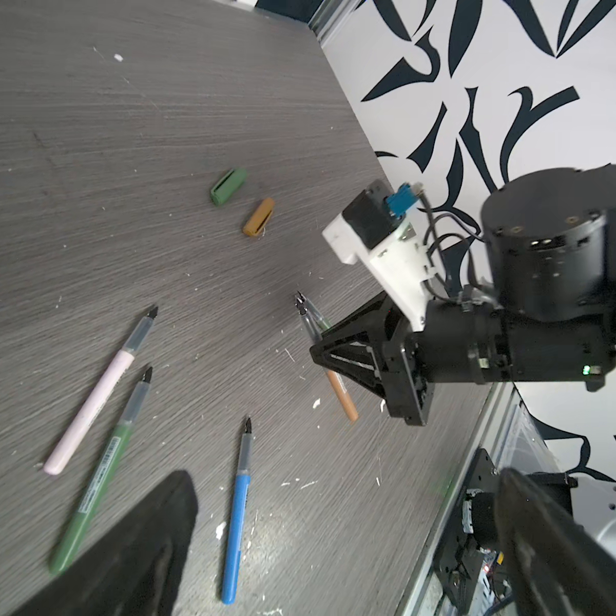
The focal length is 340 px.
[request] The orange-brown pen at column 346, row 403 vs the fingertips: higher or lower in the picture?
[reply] higher
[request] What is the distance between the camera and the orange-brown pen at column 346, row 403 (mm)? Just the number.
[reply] 380
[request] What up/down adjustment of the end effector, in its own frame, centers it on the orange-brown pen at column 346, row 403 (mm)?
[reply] 183 down
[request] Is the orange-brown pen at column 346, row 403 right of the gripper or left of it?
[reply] right
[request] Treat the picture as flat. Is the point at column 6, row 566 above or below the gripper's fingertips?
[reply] below
